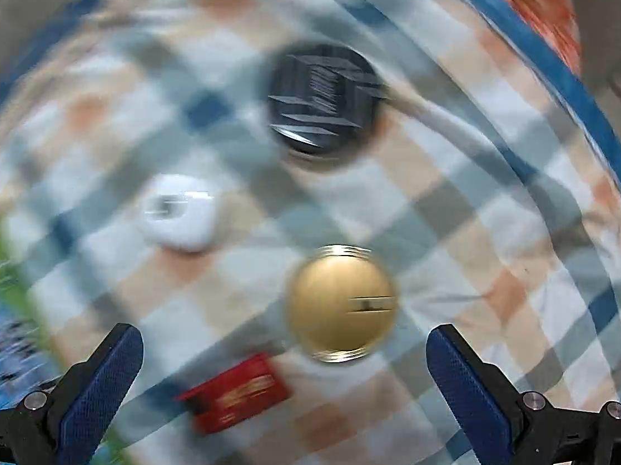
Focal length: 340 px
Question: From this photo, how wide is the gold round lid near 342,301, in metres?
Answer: 0.065 metres.

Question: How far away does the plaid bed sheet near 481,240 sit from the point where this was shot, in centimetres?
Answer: 19.1 centimetres.

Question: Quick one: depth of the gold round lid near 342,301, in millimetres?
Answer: 188 millimetres.

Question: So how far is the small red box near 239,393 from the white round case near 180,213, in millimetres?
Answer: 123 millimetres.

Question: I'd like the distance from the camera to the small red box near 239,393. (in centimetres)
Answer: 20.2 centimetres.

